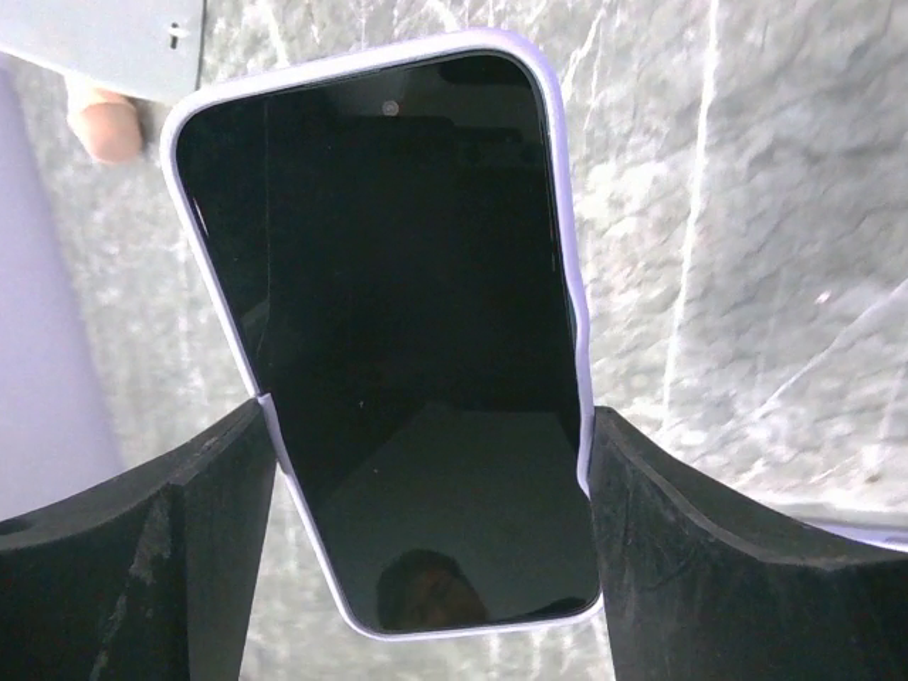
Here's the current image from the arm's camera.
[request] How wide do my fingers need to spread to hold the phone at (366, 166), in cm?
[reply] about 7.5 centimetres
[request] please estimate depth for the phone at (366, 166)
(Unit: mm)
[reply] about 114 millimetres
